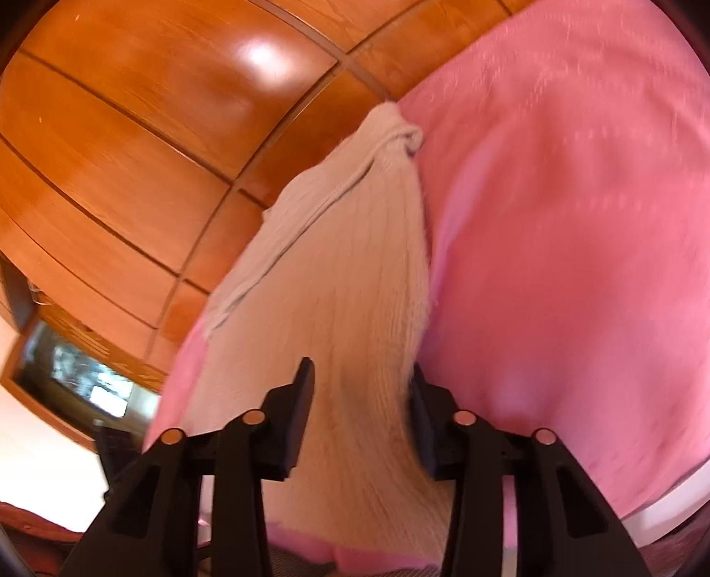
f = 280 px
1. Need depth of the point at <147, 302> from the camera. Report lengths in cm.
Close to 83.7 cm.
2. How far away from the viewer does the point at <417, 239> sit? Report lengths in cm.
It's roughly 15.6 cm from the lens.
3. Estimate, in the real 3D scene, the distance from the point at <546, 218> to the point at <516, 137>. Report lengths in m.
~0.082 m
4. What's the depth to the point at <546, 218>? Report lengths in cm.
Close to 10.2 cm.
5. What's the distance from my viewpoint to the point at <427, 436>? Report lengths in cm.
The camera is 7.7 cm from the point at <427, 436>.
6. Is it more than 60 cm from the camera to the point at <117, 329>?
Yes
